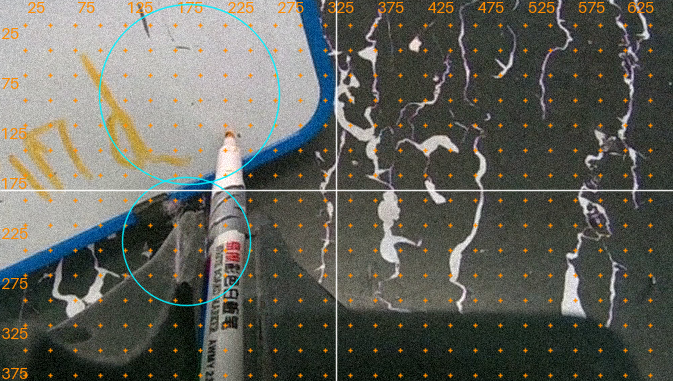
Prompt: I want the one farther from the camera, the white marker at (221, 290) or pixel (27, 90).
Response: Pixel (27, 90).

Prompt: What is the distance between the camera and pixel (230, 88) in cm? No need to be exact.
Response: 19 cm.

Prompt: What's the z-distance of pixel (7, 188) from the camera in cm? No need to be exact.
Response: 18 cm.

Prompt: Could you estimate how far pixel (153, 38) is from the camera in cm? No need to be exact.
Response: 17 cm.

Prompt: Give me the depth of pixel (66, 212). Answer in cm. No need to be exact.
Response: 19 cm.

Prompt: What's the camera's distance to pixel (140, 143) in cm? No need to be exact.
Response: 19 cm.

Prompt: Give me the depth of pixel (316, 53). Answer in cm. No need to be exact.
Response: 20 cm.

